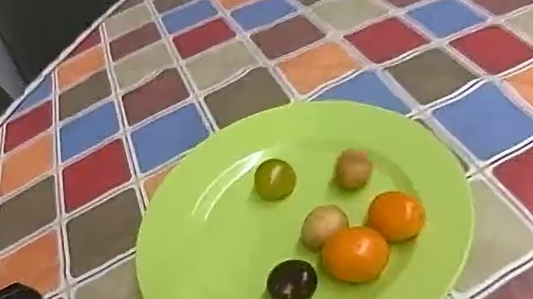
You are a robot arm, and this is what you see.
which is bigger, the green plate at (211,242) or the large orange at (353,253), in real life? the green plate
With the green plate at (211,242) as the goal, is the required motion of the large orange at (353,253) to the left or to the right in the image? left
